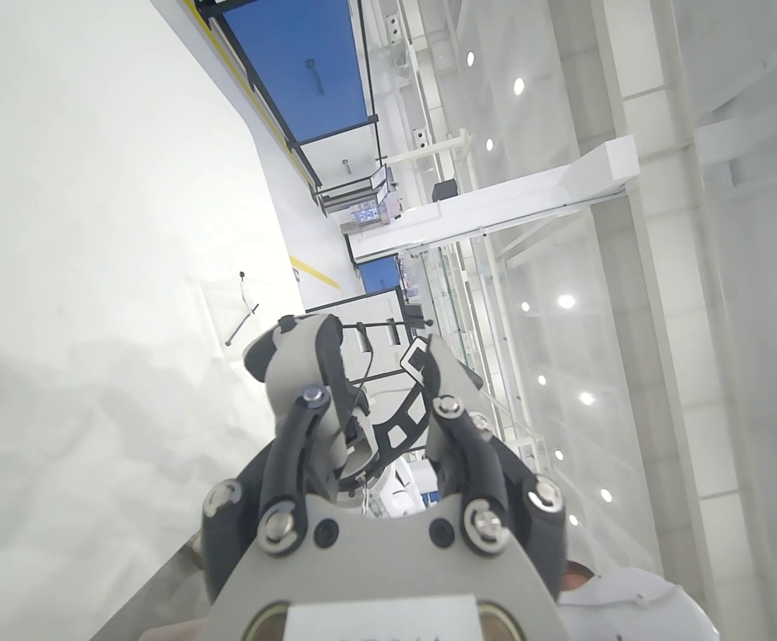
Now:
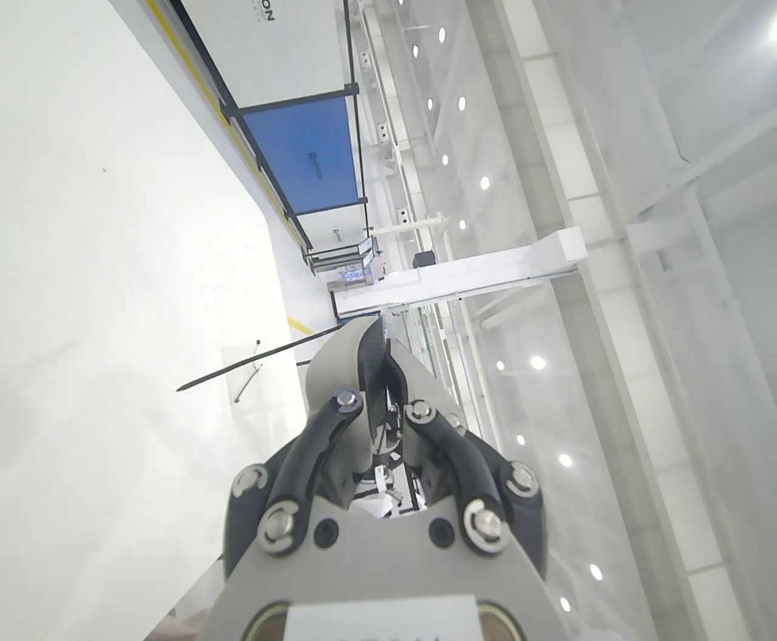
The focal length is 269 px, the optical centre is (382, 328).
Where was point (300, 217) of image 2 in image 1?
[304, 147]
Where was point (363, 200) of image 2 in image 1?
[373, 119]
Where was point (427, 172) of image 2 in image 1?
[449, 77]
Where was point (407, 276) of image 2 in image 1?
[425, 212]
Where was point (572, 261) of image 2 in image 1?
[619, 181]
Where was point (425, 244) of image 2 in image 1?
[446, 172]
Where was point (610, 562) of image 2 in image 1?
[622, 488]
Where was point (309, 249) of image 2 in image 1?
[318, 186]
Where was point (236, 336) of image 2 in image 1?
[220, 271]
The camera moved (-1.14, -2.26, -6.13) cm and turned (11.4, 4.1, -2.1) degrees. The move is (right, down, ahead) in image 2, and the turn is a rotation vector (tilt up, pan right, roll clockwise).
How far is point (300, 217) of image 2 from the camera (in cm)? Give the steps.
Match in image 1: (304, 147)
Lens distortion: small
Without the rotation = (304, 147) rotated by (-11.4, -4.1, 2.1) degrees = (297, 211)
Shift in y = 211 - 217 = -6 px, too small to triangulate
Estimated depth: about 246.3 cm
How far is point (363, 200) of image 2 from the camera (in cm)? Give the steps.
Match in image 1: (373, 119)
Lens distortion: small
Without the rotation = (373, 119) rotated by (-11.4, -4.1, 2.1) degrees = (362, 193)
Shift in y = 193 - 200 = -7 px, too small to triangulate
Estimated depth: about 244.1 cm
